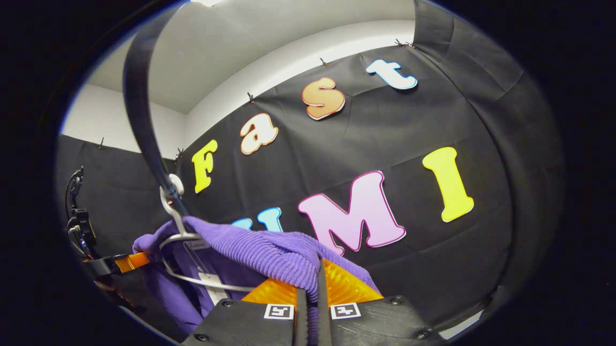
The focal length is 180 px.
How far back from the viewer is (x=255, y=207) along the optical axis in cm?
73.3

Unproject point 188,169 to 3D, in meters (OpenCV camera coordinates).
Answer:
(-0.833, -0.036, 0.989)

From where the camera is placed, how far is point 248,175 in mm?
789

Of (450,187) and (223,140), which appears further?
(223,140)

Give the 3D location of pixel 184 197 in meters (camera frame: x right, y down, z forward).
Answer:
(-0.856, 0.178, 0.952)

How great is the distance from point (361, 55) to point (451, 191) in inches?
36.93

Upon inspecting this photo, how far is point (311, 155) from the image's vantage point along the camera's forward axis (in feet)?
2.269

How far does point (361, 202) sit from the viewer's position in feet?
1.872

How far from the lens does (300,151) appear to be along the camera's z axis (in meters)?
0.714

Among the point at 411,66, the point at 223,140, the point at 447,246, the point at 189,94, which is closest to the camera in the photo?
the point at 447,246

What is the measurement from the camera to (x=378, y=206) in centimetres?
54.5

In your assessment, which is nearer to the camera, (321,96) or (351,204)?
(351,204)

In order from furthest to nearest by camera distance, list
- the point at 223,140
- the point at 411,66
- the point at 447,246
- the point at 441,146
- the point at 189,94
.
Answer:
the point at 189,94
the point at 223,140
the point at 411,66
the point at 441,146
the point at 447,246

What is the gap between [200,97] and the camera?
1.733 metres

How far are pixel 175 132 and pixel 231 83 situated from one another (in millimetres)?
955

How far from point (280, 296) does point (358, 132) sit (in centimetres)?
66.5

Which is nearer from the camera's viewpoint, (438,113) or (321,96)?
(438,113)

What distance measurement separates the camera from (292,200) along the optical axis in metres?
0.678

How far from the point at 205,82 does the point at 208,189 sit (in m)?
1.716

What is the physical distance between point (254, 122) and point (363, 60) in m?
0.747

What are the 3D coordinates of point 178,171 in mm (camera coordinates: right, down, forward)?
(-997, -23, 1040)

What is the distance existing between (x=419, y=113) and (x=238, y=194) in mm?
926

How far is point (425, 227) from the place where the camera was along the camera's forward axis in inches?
18.12
